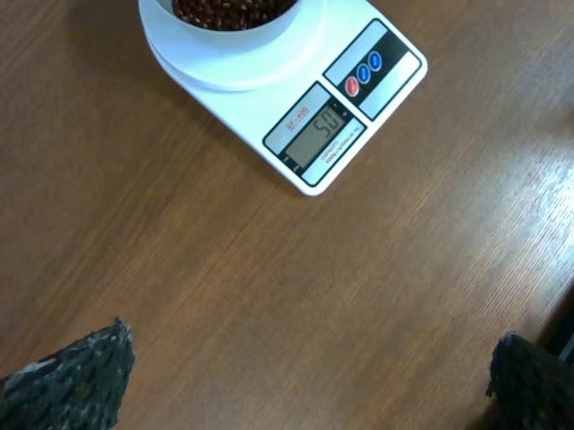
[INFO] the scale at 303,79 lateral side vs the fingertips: left
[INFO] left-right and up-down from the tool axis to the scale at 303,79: left by 1 cm, then up by 3 cm
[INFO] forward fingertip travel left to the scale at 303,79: 25 cm
